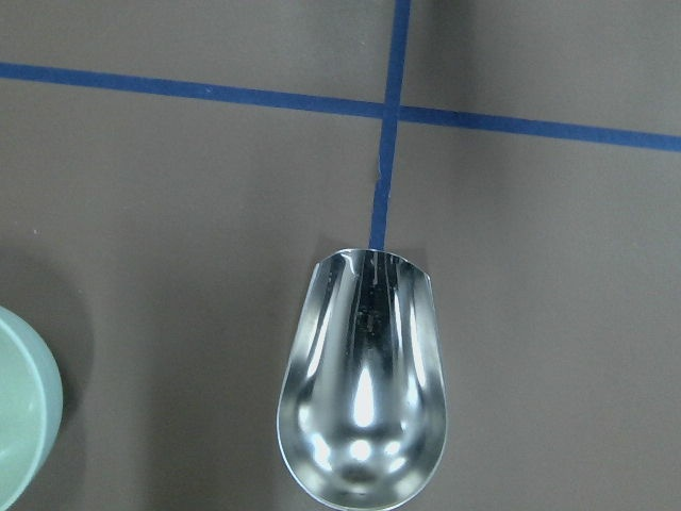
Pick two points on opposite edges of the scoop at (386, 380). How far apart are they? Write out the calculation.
Real span ≈ 9.5 cm
Endpoints: (283, 380), (443, 380)
Span in pixels = 443 - 283 = 160 px
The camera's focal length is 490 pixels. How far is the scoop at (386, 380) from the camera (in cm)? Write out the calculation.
Distance = focal length * real span / span in pixels = 490 * 9.5 / 160 = 29.1 cm
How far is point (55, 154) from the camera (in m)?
0.315
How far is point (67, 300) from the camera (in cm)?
31.4
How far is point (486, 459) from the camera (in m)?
0.316
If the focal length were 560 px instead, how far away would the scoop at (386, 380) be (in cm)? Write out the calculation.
Distance = focal length * real span / span in pixels = 560 * 9.5 / 160 = 33.2 cm
